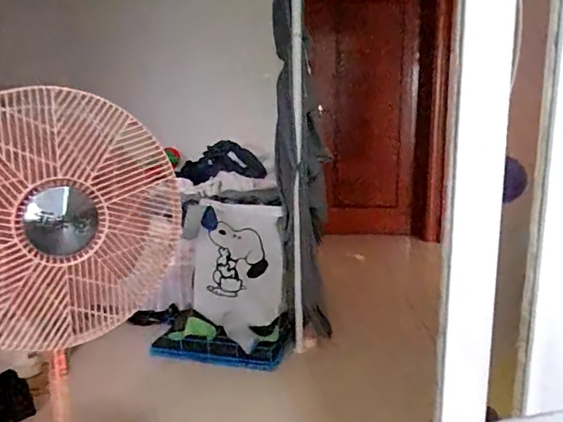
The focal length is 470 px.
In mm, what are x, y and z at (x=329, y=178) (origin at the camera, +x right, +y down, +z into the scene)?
(182, -122, 1806)

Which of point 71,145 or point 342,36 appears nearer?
point 71,145

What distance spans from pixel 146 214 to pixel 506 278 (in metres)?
0.49

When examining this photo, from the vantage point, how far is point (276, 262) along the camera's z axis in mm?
1730

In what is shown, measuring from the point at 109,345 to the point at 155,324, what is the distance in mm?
191

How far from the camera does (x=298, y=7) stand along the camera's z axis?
151.1 cm

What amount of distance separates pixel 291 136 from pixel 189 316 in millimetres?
799

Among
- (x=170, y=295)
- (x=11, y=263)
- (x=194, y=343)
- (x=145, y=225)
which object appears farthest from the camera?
(x=170, y=295)

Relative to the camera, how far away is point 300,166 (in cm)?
171.1

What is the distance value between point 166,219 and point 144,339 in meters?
1.16

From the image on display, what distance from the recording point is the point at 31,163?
62.5 centimetres

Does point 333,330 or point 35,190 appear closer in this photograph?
point 35,190

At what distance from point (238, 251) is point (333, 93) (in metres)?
0.71

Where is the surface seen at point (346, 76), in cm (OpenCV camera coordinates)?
(24.9, -51.1, 180.6)

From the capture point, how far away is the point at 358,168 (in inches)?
73.61

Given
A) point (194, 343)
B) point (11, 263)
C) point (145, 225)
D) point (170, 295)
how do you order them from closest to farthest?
point (11, 263)
point (145, 225)
point (194, 343)
point (170, 295)

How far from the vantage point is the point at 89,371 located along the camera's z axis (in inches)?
67.95

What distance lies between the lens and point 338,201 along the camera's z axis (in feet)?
6.22

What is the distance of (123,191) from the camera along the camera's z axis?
2.278 feet

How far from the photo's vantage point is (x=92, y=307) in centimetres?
69.3

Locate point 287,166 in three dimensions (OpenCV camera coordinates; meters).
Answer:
(0.024, -0.179, 1.930)

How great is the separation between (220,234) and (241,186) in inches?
29.14

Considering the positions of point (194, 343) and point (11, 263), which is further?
point (194, 343)
